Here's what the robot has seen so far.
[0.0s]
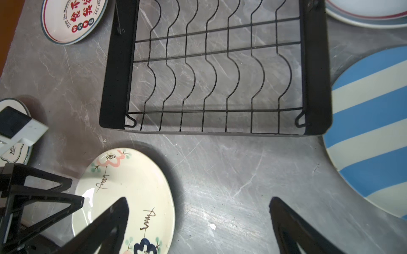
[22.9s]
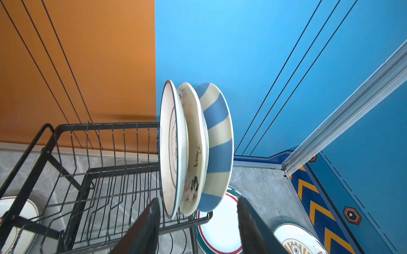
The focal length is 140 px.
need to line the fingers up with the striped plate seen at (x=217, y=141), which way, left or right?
Right
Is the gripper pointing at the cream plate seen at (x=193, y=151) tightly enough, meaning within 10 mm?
No
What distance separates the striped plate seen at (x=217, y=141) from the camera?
193 mm
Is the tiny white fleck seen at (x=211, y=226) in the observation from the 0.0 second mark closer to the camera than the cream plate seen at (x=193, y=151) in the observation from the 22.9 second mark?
No
